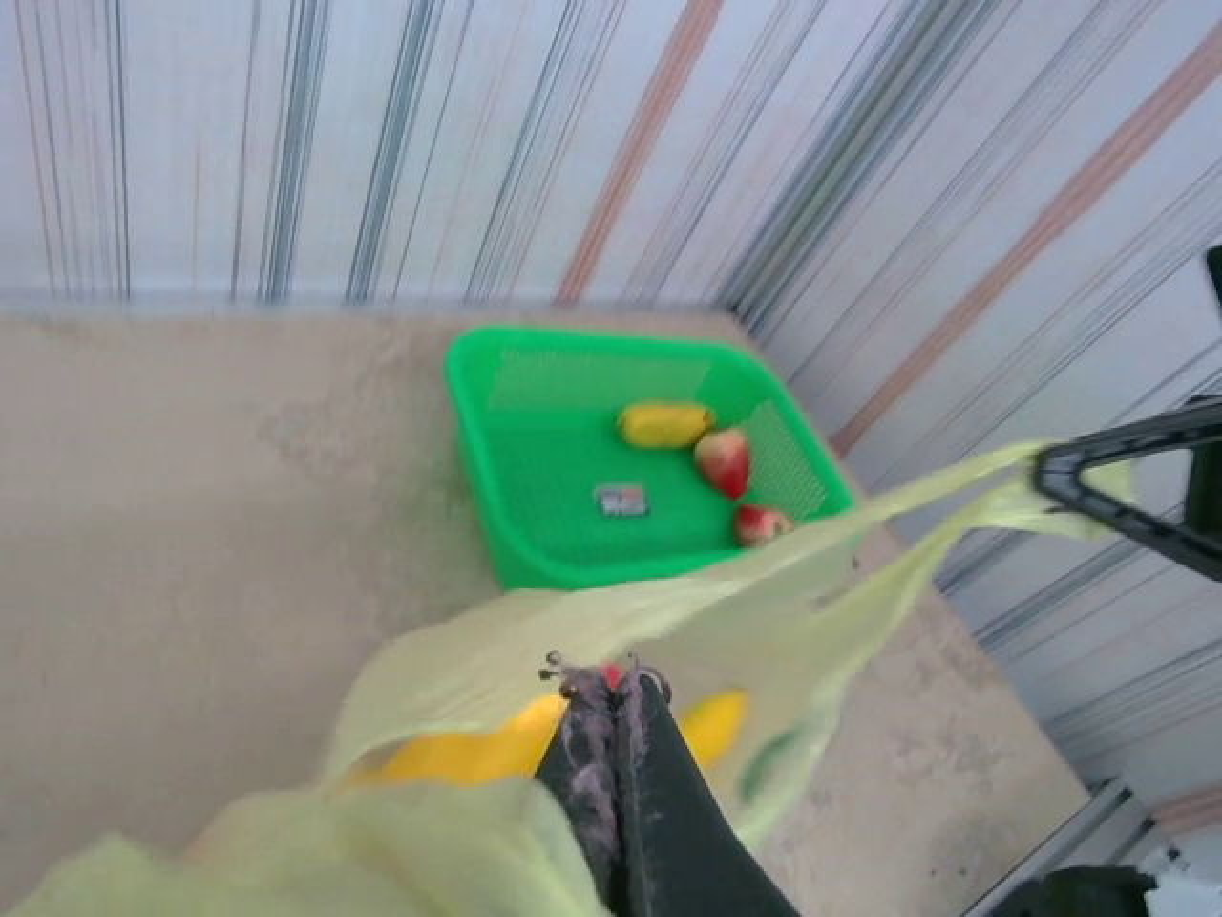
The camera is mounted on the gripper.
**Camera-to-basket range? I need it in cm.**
72.8 cm

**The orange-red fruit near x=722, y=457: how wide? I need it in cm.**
5.3 cm

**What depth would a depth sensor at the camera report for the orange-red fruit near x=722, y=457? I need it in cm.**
76.3 cm

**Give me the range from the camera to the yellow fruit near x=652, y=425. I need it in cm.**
76.2 cm

